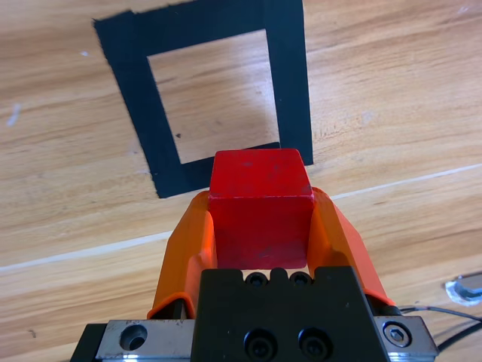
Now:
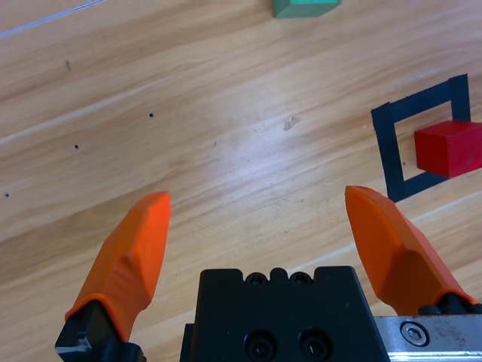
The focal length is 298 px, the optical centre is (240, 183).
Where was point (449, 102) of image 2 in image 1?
[261, 33]
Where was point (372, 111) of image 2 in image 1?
[96, 23]
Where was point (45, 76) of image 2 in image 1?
out of view
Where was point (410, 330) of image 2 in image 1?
on the gripper
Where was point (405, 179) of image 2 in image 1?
[184, 161]
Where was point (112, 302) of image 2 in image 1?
on the gripper
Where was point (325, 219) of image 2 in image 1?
[44, 205]
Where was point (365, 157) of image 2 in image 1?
[98, 112]
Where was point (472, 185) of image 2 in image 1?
hidden
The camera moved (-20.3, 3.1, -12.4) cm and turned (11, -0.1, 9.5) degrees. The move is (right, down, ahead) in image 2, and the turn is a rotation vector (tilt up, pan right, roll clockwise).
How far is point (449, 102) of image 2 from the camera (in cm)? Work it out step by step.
Same point in image 1: (261, 33)
Lens distortion: small
With the camera's turn undone = (261, 33) rotated by (-11, 0.1, -9.5) degrees = (241, 98)
Parallax in x = 241 - 449 = -208 px
Pixels from centre = 241 - 240 = 1 px
Depth = (focal length * move right - pixels from centre * move ahead) / parallax = (298 * (-20.3) - 1 * (-12.4)) / (-208) = (-6049.4 - (-12.4)) / (-208) = -6037 / (-208) = 29.0 cm
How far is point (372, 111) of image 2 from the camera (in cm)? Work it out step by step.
Same point in image 1: (96, 23)
Lens distortion: small
With the camera's turn undone = (96, 23) rotated by (-11, 0.1, -9.5) degrees = (89, 114)
Parallax in x = 89 - 372 = -283 px
Pixels from centre = 89 - 240 = -151 px
Depth = (focal length * move right - pixels from centre * move ahead) / parallax = (298 * (-20.3) - (-151) * (-12.4)) / (-283) = (-6049.4 - 1872.4) / (-283) = -7921.8 / (-283) = 28.0 cm
